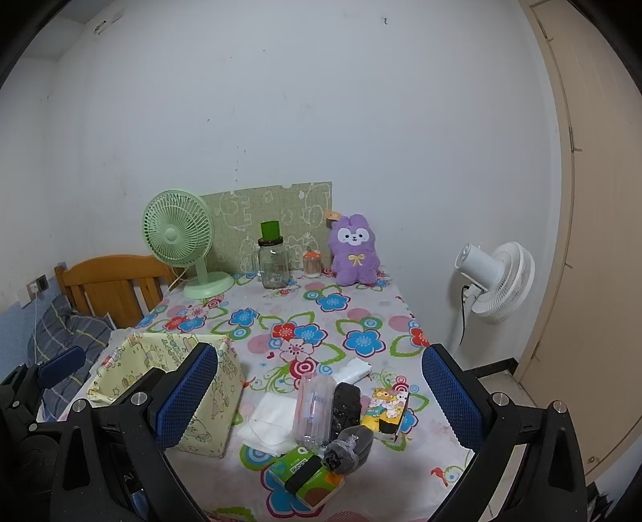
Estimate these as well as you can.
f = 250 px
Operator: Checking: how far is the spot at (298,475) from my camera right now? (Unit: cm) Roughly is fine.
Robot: 20
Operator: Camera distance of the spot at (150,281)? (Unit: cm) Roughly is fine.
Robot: 82
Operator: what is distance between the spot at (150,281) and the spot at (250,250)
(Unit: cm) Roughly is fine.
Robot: 45
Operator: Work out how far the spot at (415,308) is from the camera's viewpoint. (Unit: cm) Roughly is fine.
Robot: 91
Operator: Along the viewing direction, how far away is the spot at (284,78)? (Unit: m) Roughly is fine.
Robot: 0.59
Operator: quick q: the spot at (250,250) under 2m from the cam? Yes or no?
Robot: Yes
